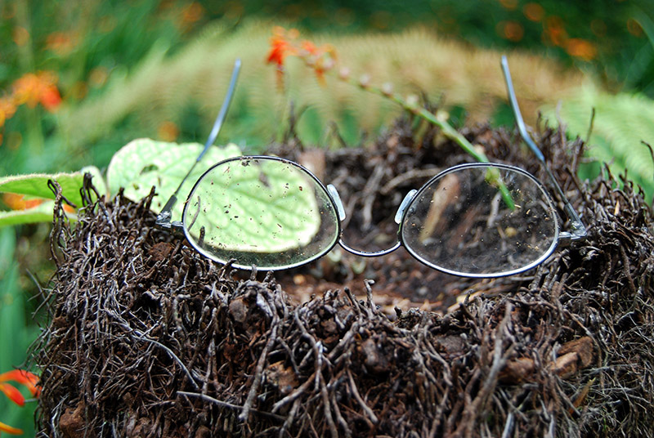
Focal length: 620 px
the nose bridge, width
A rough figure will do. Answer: 2 cm
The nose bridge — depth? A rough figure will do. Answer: 20 cm
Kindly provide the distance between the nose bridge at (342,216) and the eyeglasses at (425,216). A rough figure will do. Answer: 3 cm
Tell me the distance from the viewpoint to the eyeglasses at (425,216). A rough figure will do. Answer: 21 cm
